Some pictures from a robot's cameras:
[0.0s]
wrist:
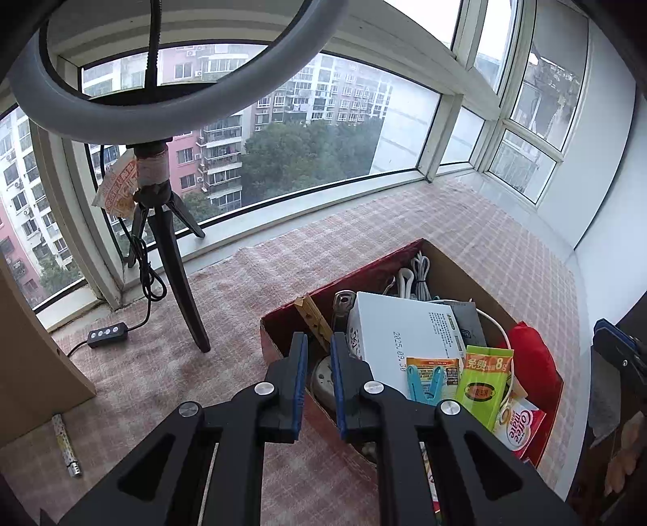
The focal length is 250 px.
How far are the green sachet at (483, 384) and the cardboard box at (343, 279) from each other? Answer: About 6.4 inches
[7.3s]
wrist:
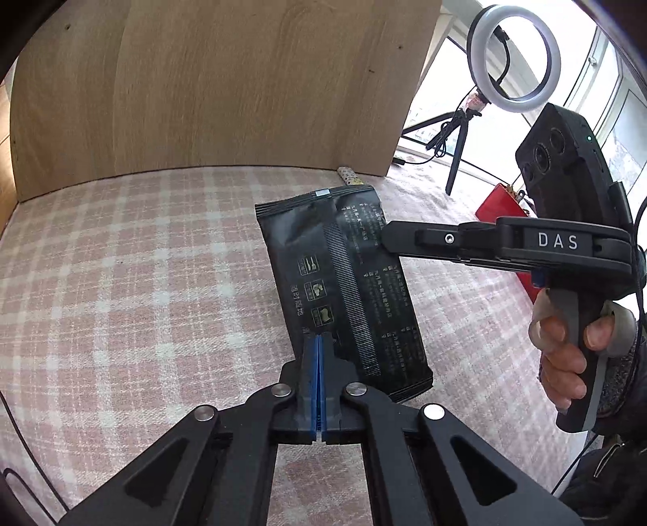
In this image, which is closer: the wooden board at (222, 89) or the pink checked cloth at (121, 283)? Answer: The pink checked cloth
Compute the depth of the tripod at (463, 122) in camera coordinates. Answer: About 13.9 inches
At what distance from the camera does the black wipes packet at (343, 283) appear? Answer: About 5.4 inches
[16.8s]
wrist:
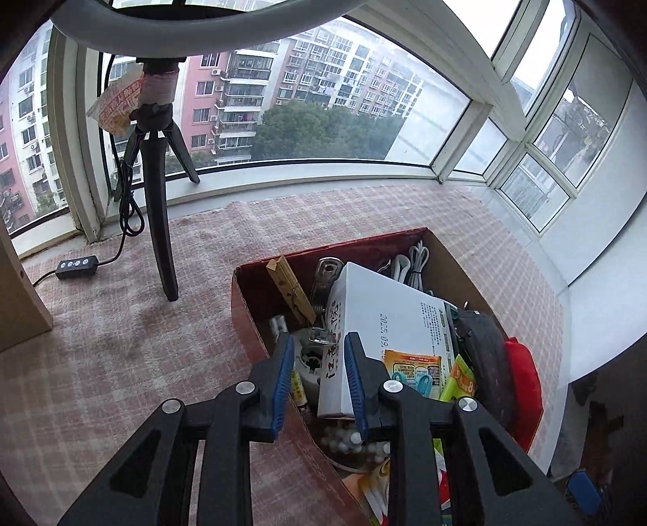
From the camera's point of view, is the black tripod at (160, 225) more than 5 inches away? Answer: Yes
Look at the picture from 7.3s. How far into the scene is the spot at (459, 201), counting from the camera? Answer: About 17.1 inches
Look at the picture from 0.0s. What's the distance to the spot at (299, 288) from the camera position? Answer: About 13.5 inches
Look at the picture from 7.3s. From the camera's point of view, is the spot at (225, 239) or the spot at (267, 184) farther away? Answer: The spot at (267, 184)
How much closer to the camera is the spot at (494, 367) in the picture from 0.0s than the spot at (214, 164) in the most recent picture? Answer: 7.3 inches
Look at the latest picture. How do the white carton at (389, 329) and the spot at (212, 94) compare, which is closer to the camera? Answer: The white carton at (389, 329)
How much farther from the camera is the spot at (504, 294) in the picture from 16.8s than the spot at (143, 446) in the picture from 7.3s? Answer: 14.3 inches
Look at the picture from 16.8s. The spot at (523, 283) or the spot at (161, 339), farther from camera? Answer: The spot at (523, 283)
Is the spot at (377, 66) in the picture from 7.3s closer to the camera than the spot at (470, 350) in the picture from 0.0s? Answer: No
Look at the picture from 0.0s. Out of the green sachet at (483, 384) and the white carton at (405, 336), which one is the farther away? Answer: The white carton
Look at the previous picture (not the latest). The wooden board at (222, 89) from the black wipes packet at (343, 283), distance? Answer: About 9.1 inches
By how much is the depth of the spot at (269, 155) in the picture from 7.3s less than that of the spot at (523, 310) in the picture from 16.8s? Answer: 7.3 inches
